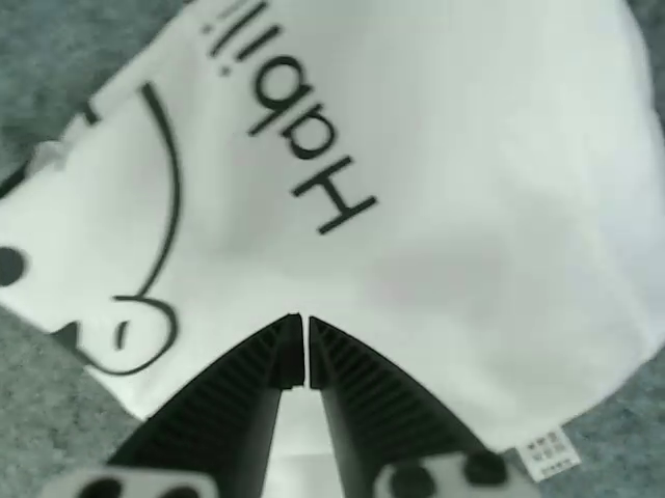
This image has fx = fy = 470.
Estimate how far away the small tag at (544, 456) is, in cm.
17.2
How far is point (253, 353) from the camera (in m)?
0.12
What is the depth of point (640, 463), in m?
0.17
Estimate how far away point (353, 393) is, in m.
0.10
